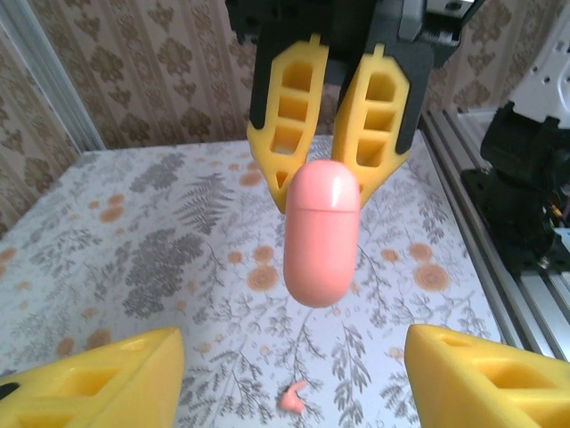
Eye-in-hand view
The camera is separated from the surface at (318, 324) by 380 millimetres.
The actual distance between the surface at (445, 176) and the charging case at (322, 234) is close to 515 millimetres.
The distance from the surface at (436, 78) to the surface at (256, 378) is 608 millimetres.
